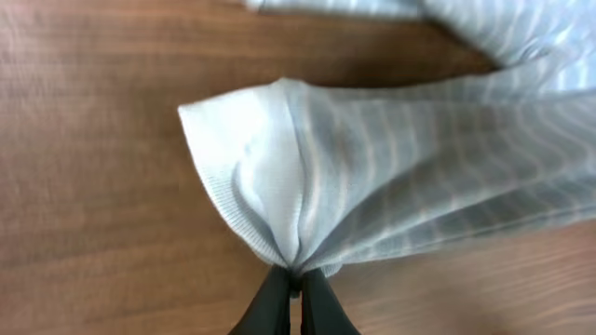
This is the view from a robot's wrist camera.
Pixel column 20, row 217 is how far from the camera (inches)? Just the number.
4.4
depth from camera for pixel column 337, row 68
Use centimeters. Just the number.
12.7
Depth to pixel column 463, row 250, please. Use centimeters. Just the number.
20.6
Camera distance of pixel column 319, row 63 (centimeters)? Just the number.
12.4
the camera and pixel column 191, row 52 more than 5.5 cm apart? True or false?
true
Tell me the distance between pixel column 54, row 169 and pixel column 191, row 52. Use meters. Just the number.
0.066
